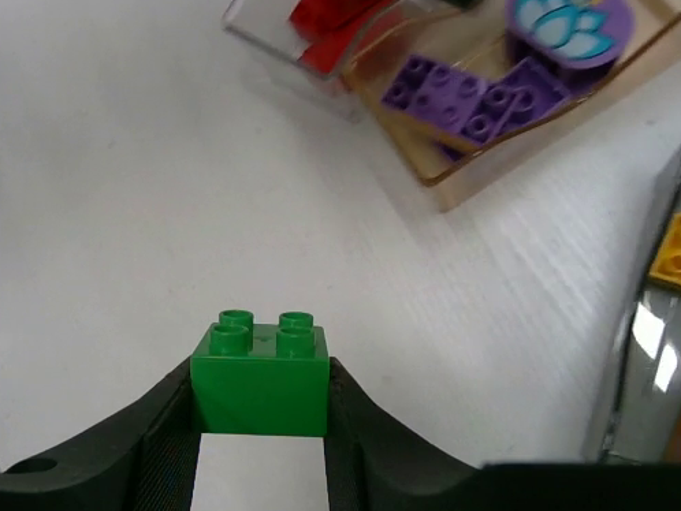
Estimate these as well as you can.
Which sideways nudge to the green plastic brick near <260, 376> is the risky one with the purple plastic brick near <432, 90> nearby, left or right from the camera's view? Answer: right
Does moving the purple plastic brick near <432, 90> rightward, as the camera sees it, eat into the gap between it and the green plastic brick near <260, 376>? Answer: no
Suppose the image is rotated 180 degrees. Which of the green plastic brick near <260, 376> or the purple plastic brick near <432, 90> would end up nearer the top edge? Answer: the green plastic brick
